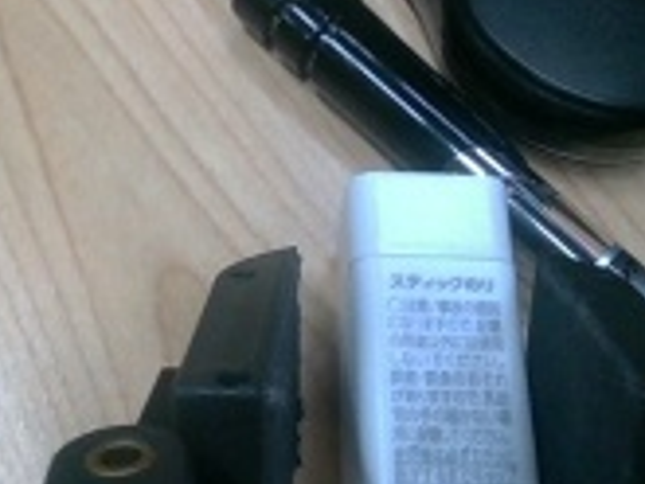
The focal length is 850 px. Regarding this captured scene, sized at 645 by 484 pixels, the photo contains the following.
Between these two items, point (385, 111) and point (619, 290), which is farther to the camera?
point (385, 111)

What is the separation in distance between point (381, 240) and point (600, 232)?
4.3 centimetres

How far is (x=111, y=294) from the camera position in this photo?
11.6 cm

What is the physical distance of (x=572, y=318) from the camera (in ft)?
0.28

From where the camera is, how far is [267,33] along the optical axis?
0.13m

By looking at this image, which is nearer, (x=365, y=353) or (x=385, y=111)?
(x=365, y=353)

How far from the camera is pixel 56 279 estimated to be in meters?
0.12

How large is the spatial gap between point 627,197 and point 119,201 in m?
0.08

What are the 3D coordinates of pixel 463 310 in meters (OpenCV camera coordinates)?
(0.015, 0.008, 0.093)

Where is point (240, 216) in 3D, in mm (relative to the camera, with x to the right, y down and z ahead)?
(-12, -4, 122)

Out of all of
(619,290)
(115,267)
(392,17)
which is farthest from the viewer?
(392,17)

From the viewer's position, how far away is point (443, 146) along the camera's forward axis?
0.404 feet

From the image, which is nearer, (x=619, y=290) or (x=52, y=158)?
(x=619, y=290)

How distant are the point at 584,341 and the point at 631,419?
0.01 metres

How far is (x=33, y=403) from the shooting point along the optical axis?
0.11 m

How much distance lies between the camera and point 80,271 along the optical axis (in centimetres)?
11.7

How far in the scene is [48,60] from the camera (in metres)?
0.13

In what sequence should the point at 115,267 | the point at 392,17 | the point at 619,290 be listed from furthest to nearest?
the point at 392,17 > the point at 115,267 > the point at 619,290

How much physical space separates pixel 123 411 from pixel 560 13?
3.28 inches

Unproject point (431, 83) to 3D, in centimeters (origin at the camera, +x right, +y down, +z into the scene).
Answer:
(1.6, -2.3, 12.6)

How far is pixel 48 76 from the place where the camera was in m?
0.13
